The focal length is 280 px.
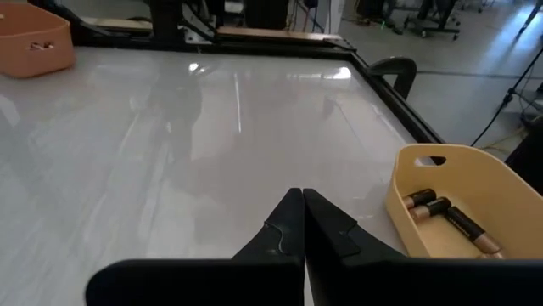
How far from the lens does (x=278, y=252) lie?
0.06m

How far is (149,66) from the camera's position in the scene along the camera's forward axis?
46.0 centimetres

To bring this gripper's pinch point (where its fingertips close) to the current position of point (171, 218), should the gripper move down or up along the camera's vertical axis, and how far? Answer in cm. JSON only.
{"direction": "down", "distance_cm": 3.8}

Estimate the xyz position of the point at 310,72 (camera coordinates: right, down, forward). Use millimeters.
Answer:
(66, -150, 508)

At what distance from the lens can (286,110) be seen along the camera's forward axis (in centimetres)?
39.6

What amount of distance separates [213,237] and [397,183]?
0.18 meters

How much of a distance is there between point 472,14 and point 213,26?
6571 millimetres

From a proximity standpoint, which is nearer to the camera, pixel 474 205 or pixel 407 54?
pixel 474 205

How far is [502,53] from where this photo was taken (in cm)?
356.2

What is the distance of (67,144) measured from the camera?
0.968ft

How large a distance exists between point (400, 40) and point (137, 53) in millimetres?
3827

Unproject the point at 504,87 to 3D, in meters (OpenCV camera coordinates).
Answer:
(2.305, -0.669, 2.730)

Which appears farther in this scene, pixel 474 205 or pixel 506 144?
pixel 506 144

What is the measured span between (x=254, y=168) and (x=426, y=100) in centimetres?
246.3

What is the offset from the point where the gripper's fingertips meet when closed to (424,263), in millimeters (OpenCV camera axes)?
(9, -5, -74)

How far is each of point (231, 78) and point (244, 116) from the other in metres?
0.11

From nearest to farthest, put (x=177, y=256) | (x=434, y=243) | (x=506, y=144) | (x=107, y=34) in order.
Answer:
1. (x=177, y=256)
2. (x=434, y=243)
3. (x=107, y=34)
4. (x=506, y=144)

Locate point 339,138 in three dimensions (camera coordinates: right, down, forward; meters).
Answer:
(0.086, -0.021, 0.360)

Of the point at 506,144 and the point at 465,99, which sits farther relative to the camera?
the point at 465,99

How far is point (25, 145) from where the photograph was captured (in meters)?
0.29

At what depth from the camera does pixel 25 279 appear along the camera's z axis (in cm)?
18.9

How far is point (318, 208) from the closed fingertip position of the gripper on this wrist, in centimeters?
2.5

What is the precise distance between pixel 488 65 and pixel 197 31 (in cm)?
376.8

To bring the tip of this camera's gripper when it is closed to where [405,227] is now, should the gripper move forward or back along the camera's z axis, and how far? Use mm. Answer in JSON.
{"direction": "forward", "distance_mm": 123}

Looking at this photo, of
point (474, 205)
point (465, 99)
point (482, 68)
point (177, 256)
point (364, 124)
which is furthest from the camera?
point (482, 68)

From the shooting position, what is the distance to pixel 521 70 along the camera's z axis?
10.278 feet

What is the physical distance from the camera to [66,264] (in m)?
0.20
